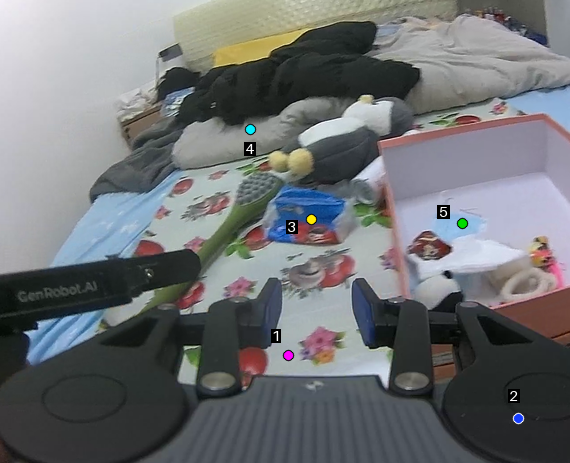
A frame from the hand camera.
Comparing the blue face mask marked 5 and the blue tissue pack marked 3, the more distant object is the blue tissue pack.
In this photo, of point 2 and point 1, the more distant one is point 1.
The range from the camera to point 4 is 0.903 m.
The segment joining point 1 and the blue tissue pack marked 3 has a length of 0.252 m.
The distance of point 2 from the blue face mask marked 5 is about 0.480 m.
